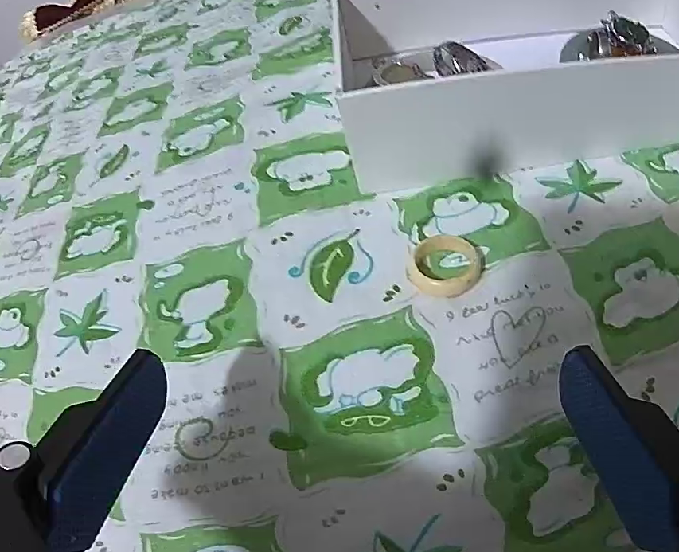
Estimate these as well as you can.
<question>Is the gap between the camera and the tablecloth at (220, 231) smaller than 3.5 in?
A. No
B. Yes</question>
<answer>A. No</answer>
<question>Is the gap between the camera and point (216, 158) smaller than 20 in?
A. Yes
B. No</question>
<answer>A. Yes</answer>
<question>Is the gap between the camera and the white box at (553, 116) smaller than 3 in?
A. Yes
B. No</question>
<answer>B. No</answer>
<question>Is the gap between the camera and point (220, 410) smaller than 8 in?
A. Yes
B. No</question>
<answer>A. Yes</answer>
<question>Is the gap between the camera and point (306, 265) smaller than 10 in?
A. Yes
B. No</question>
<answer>A. Yes</answer>
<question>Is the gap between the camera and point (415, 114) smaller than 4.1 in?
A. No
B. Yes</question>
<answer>A. No</answer>
